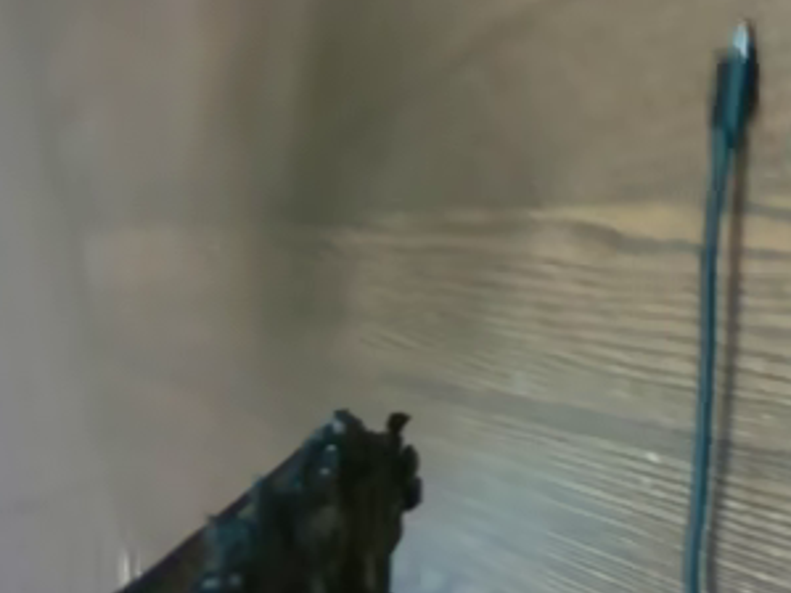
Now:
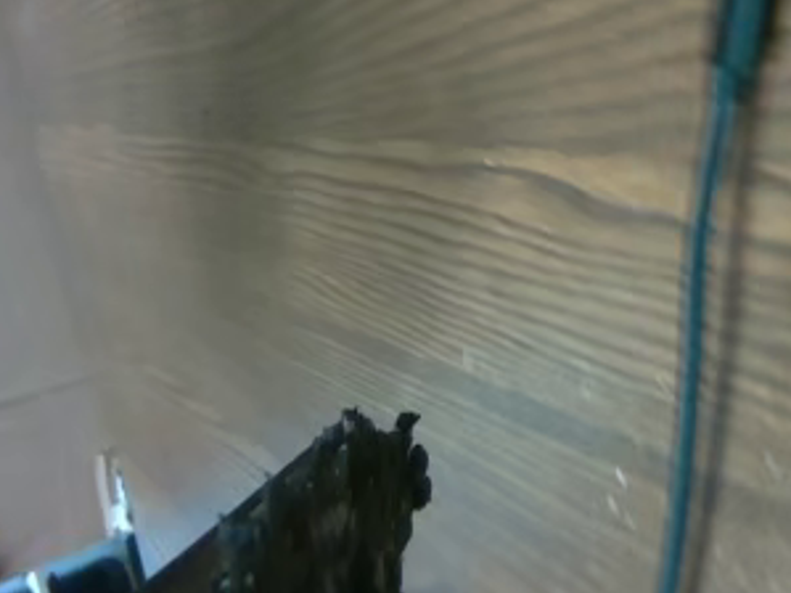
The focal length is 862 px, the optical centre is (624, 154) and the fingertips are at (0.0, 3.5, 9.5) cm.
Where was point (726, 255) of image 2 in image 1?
[726, 265]
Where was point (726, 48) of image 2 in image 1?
[723, 117]
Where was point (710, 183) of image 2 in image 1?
[716, 214]
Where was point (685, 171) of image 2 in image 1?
[698, 207]
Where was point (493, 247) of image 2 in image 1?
[541, 285]
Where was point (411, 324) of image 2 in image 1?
[466, 361]
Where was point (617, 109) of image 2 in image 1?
[645, 167]
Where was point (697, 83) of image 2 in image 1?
[704, 142]
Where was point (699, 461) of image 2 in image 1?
[714, 431]
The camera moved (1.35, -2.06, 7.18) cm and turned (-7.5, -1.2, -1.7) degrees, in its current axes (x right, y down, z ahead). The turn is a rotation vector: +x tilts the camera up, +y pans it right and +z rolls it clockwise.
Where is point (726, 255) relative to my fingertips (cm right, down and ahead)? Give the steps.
Same point in image 1: (726, 265)
Lens distortion: small
With the camera's turn undone = (726, 265) rotated by (7.5, 1.2, 1.7) degrees = (742, 155)
Parallax in y = 155 - 255 = -100 px
Pixels from centre = 155 - 154 = 1 px
Depth = (focal length * move down - pixels from centre * move ahead) / parallax = (862 * (-2.06) - 1 * 7.18) / (-100) = (-1775.72 - 7.18) / (-100) = -1782.9 / (-100) = 17.8 cm
Right of the camera = (x - centre x) * depth / focal length = (726 - 624) * 17.8 / 862 = 2.1 cm
Down from the camera = (y - centre y) * depth / focal length = (255 - 154) * 17.8 / 862 = 2.1 cm
Offset = (right, down, depth) - fingertips = (2.1, 2.1, 17.8) - (0.0, 3.5, 9.5) = (2.1, -1.4, 8.3) cm
Between the fingers? no
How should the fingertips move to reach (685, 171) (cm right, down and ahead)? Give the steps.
Same point in image 1: (698, 207)
Lens distortion: small
With the camera's turn undone = (698, 207) rotated by (7.5, 1.2, 1.7) degrees = (716, 96)
Parallax in y = 96 - 171 = -75 px
Pixels from centre = 96 - 154 = -58 px
Depth = (focal length * move down - pixels from centre * move ahead) / parallax = (862 * (-2.06) - (-58) * 7.18) / (-75) = (-1775.72 - (-416.44)) / (-75) = -1359.28 / (-75) = 18.1 cm
Right of the camera = (x - centre x) * depth / focal length = (685 - 624) * 18.1 / 862 = 1.3 cm
Down from the camera = (y - centre y) * depth / focal length = (171 - 154) * 18.1 / 862 = 0.4 cm
Offset = (right, down, depth) - fingertips = (1.3, 0.4, 18.1) - (0.0, 3.5, 9.5) = (1.3, -3.1, 8.6) cm
Between the fingers? no
